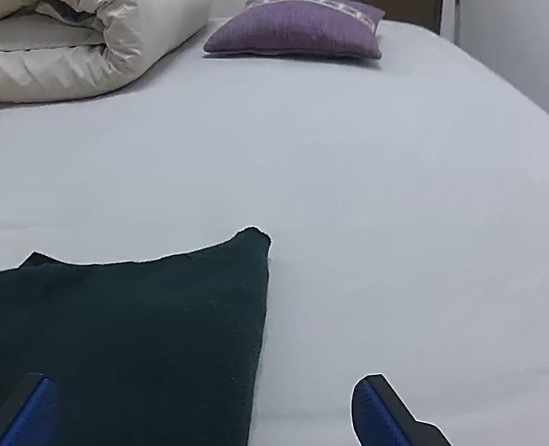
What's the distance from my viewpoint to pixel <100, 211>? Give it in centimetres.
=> 47.5 cm.
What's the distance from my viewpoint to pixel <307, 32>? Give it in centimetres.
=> 93.0 cm.
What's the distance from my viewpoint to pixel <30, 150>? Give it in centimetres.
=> 61.6 cm.
